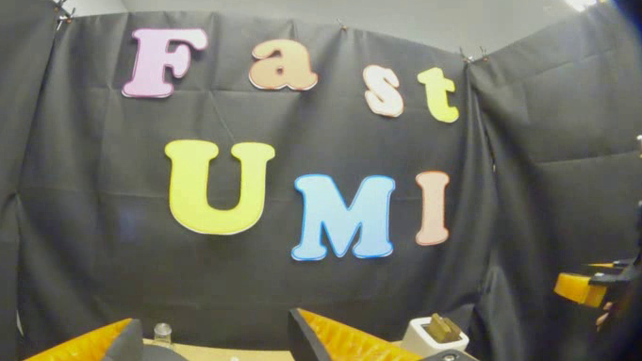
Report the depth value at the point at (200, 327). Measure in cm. It's roughly 80.9 cm from the lens.
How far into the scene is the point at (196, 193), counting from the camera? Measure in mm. Approximately 872 mm.
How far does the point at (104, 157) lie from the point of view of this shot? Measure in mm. Close to 780 mm.
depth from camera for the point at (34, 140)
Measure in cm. Roughly 65.7 cm from the viewpoint.
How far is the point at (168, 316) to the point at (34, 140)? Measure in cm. 83.6 cm or so.
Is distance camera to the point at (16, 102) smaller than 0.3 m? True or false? False.
